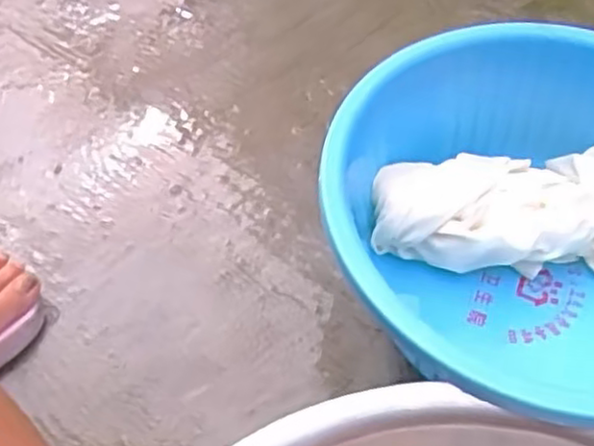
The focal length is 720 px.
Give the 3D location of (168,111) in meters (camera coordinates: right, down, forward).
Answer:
(-0.136, -0.119, 0.777)

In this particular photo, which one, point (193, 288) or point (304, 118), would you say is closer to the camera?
point (193, 288)

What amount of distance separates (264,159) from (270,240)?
4.73 inches

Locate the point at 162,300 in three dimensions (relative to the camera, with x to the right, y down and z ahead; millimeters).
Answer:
(-113, 65, 632)

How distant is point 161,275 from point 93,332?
72mm

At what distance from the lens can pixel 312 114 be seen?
75.5cm

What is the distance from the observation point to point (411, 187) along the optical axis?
61.2cm

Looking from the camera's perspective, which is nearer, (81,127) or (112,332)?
(112,332)

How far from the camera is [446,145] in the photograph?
65.4cm

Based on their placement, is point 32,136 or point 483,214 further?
point 32,136

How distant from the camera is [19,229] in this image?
0.68m

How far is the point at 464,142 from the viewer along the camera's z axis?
657 millimetres

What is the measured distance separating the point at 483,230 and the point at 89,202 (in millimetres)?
367

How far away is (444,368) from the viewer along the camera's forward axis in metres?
0.43

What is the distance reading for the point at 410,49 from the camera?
59.5cm

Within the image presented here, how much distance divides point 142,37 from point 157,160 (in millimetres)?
224

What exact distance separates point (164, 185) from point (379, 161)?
0.22 metres

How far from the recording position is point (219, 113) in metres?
0.76

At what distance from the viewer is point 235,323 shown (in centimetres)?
61.6

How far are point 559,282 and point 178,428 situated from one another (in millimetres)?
340

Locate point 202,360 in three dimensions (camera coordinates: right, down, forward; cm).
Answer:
(-7.4, 10.9, 59.6)
